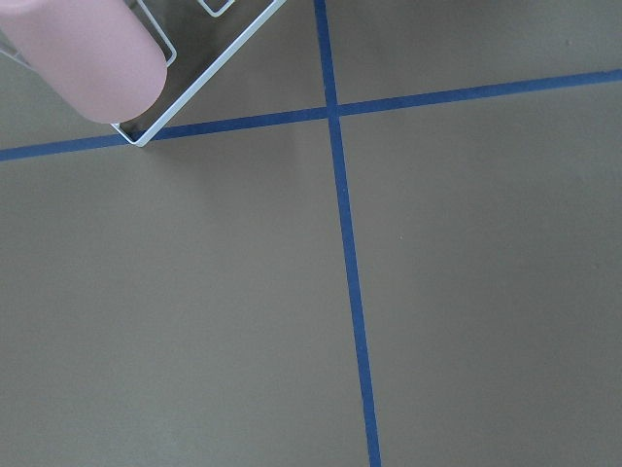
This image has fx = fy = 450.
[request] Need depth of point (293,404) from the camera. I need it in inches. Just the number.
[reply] 15.4
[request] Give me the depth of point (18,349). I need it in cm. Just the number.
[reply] 39.7
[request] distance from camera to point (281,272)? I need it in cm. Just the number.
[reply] 39.1
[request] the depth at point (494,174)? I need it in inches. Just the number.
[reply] 15.2
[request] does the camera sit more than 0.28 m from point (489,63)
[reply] yes
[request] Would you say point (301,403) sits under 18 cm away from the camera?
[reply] no
